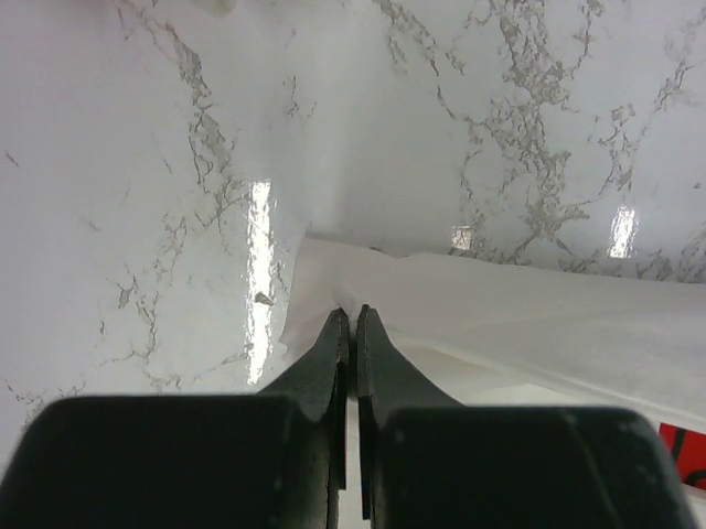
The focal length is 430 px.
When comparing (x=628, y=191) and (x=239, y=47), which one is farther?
(x=628, y=191)

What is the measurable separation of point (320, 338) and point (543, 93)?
17.3 centimetres

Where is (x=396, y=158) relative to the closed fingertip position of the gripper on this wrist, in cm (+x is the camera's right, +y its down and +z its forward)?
(2.0, -7.2, 6.4)

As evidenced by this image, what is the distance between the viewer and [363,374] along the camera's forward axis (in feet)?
0.29

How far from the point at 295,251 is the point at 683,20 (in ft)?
0.72

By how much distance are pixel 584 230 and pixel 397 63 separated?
0.13m

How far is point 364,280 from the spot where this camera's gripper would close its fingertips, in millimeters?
69

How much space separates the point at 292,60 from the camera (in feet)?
0.66

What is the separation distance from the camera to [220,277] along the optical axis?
22.4cm

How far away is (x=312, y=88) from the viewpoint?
0.670 feet

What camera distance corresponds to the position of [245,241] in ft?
0.72

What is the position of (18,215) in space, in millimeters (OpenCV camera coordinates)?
(-169, -25, 212)

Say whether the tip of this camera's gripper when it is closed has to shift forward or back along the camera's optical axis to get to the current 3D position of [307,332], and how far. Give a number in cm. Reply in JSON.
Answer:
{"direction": "forward", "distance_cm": 7.9}

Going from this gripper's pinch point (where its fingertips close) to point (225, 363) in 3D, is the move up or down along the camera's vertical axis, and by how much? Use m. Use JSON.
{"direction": "down", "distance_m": 0.034}

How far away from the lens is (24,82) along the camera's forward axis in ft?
0.65

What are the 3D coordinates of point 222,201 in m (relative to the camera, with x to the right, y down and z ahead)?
(-0.068, -0.032, 0.215)

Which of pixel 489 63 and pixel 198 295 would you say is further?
pixel 198 295

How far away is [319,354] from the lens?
10.2cm

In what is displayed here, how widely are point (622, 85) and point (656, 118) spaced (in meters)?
0.03

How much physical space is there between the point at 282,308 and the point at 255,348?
0.03 m

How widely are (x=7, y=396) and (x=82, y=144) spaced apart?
0.15 metres

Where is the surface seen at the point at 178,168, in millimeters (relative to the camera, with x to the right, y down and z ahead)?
(-88, -48, 210)

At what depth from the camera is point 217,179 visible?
0.696 ft

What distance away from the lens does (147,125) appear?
0.671ft
